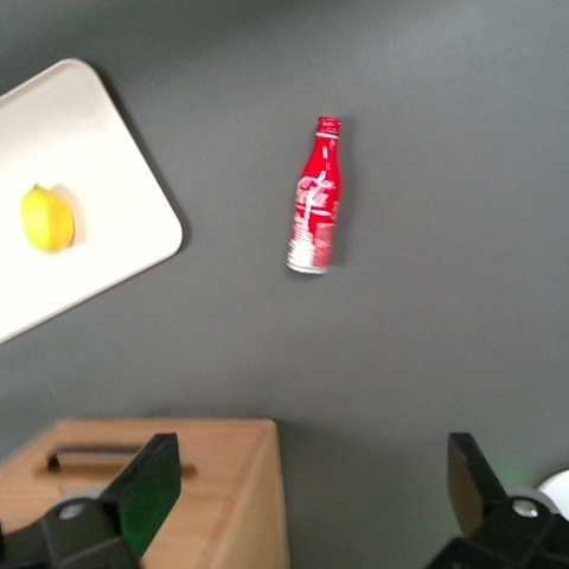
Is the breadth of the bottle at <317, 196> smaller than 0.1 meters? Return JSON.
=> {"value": true}
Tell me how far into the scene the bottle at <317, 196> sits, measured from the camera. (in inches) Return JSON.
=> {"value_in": 21.5}
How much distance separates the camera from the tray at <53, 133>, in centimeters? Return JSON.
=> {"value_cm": 58.4}
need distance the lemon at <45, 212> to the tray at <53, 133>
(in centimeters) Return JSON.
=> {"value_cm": 10.7}
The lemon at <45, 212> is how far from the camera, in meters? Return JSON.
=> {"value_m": 0.565}
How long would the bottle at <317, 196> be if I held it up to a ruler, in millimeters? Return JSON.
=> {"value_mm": 187}
